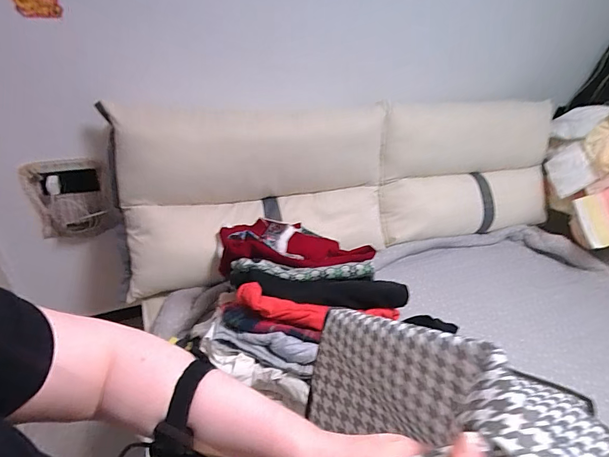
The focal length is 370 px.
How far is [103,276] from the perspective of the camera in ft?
4.975

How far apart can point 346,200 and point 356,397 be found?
0.960 m

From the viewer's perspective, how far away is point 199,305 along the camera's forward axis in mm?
1200

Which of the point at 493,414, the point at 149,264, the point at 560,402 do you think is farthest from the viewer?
the point at 149,264

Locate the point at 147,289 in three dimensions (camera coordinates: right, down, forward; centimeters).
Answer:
(-52.0, 20.1, 122.2)

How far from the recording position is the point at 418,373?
38.6cm

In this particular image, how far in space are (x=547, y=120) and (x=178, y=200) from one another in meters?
1.622

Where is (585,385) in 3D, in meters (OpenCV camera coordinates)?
(0.863, 0.480, 1.129)

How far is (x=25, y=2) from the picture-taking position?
101.0 cm

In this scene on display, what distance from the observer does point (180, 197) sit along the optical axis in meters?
1.241

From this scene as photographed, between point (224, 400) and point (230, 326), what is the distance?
525 millimetres

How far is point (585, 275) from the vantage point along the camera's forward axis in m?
1.500

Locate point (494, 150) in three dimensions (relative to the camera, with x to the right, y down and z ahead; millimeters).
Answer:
(832, -342, 1610)

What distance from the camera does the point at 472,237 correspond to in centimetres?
161.3

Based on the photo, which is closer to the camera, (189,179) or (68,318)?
(68,318)

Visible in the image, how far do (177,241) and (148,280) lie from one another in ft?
0.527

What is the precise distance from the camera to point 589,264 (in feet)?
4.938

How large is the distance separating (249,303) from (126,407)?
0.463 meters

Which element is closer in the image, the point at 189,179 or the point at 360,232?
the point at 189,179

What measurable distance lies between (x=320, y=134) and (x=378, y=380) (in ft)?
3.289

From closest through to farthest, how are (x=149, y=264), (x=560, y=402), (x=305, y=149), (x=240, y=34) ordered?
(x=560, y=402) → (x=240, y=34) → (x=149, y=264) → (x=305, y=149)

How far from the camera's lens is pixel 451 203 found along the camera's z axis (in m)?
1.523

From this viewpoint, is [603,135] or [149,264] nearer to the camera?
[149,264]
